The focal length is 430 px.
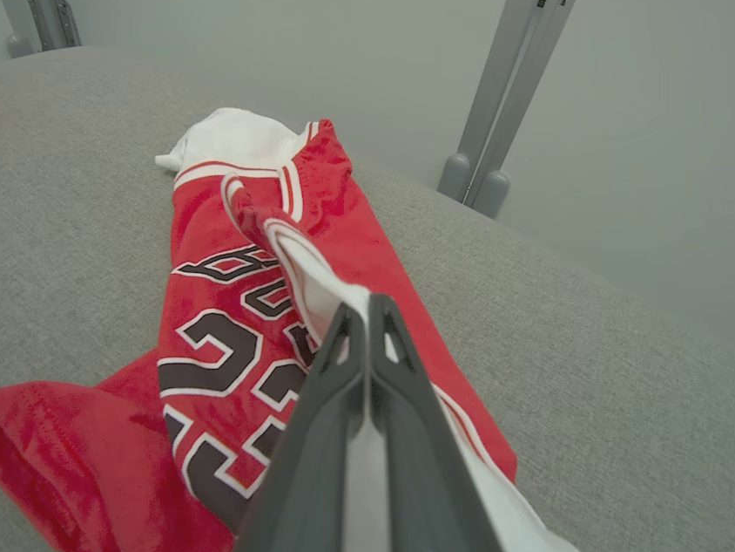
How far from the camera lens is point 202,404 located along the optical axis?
18.2 cm

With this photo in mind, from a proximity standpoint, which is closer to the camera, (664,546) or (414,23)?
(664,546)

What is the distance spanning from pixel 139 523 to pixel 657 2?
63.7 centimetres

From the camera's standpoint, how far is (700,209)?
21.94 inches

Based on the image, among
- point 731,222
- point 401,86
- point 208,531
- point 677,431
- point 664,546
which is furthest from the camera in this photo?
point 401,86

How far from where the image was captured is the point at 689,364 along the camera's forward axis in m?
0.301

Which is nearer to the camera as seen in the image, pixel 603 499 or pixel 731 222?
pixel 603 499

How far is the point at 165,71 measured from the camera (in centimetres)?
47.7

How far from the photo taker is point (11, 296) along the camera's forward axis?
0.786 feet

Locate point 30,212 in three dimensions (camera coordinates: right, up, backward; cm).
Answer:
(-23.4, 4.4, -28.4)

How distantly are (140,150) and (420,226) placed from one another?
0.793 feet

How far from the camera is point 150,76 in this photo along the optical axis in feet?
1.500

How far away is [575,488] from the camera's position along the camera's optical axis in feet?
0.719

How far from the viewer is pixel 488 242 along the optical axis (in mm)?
357

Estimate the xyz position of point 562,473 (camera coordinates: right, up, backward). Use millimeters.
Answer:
(100, -101, -223)

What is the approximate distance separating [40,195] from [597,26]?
597mm

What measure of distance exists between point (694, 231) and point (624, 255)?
91mm

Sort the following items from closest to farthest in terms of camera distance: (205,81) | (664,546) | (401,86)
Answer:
1. (664,546)
2. (205,81)
3. (401,86)

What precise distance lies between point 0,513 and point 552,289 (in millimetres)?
348

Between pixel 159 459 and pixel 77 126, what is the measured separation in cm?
33.2

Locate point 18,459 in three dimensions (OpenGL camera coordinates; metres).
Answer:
(-0.147, -0.077, -0.171)

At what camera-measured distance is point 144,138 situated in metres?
0.364

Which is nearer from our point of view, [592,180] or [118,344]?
[118,344]
